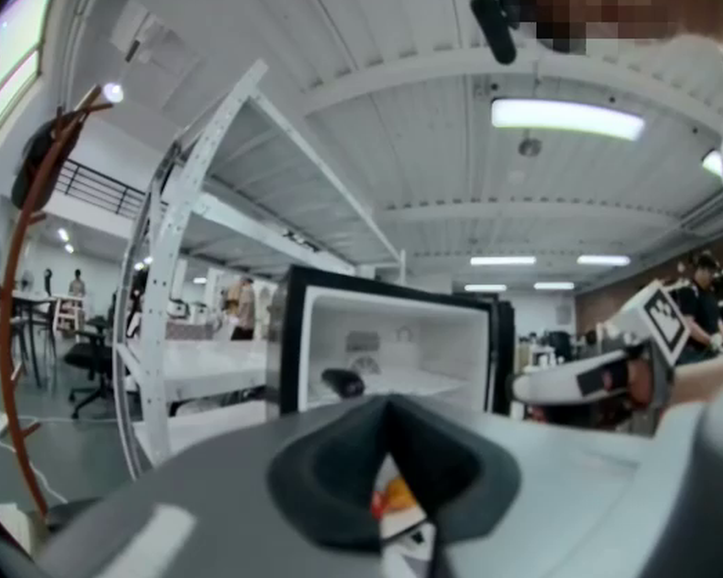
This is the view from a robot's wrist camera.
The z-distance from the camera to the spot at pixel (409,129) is 5 feet.
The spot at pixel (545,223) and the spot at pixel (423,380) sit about 12 feet from each other.
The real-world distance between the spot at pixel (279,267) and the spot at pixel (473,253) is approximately 14 feet.
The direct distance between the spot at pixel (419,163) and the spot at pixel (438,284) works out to 12 feet.
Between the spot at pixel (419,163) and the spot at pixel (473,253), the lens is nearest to the spot at pixel (419,163).
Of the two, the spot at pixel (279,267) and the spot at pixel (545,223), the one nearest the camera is the spot at pixel (279,267).
